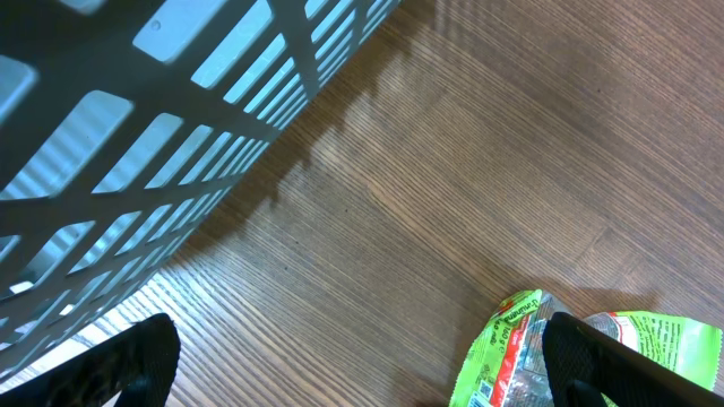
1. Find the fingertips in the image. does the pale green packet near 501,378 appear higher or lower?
lower
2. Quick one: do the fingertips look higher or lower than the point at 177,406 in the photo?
higher
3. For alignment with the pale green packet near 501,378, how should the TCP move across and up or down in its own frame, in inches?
3.8 in right, 5.9 in down
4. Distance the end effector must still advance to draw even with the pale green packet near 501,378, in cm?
around 10.5 cm
